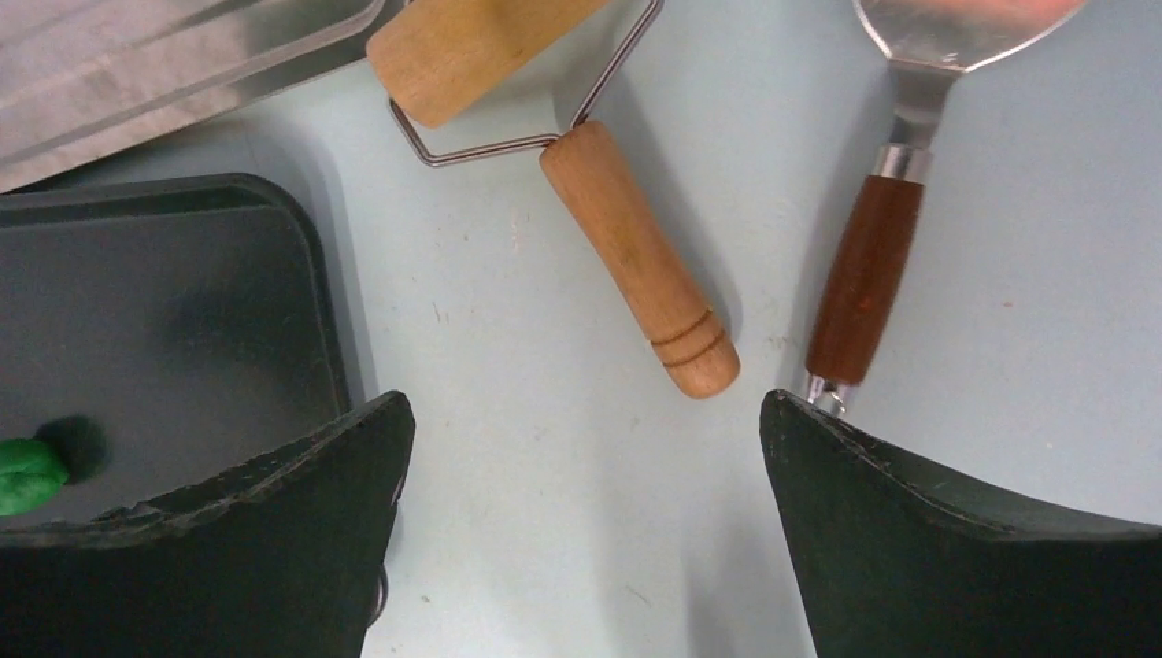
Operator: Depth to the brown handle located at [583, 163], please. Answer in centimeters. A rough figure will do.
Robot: That's 22 cm.
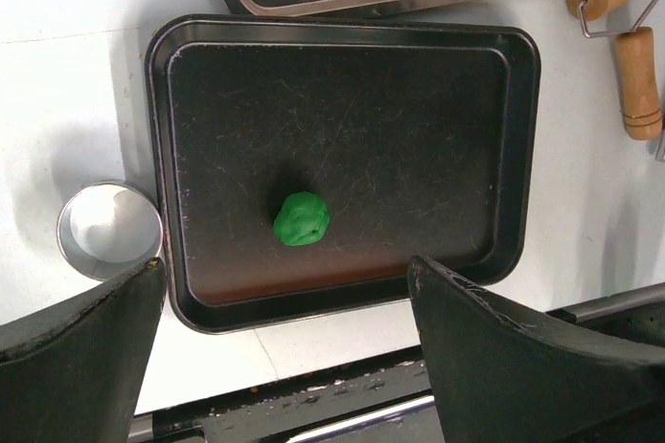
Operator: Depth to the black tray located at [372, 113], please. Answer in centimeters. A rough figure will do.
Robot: That's 36 cm.
